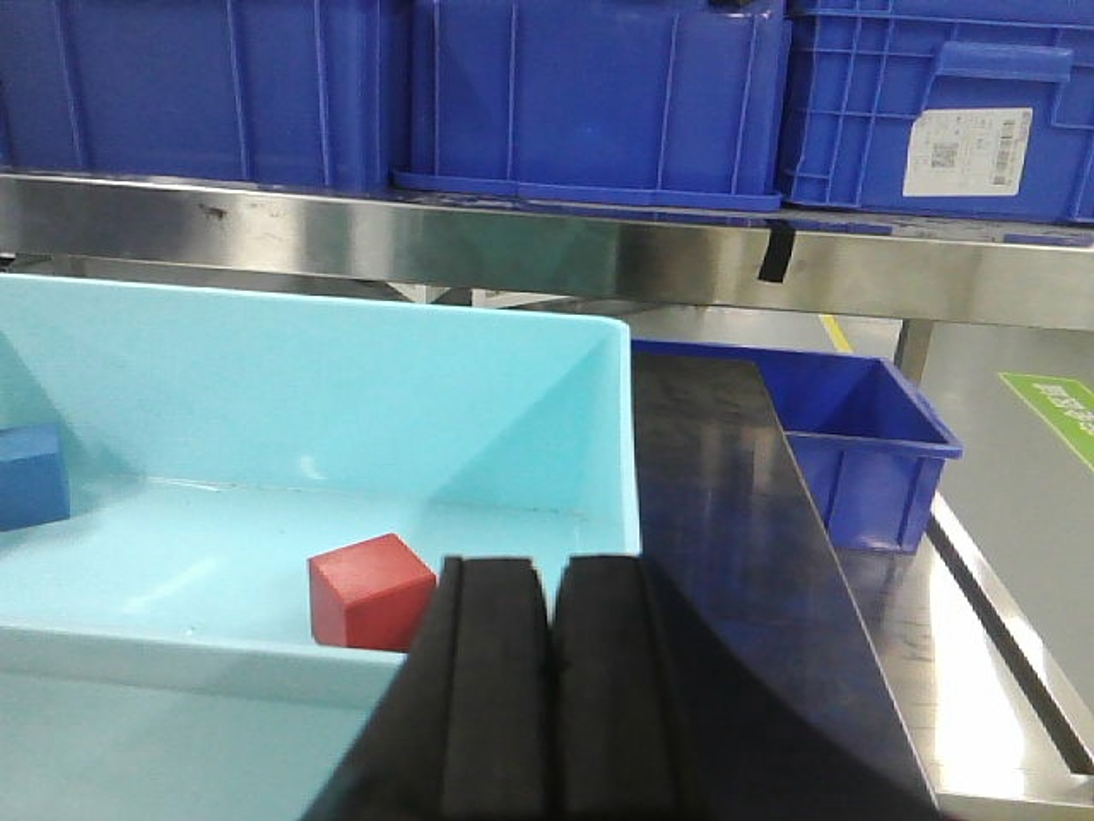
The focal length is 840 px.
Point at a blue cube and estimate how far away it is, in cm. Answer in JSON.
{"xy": [31, 478], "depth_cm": 37.3}
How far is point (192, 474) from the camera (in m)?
0.422
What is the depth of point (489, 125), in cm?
75.5
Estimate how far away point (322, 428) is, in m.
0.409
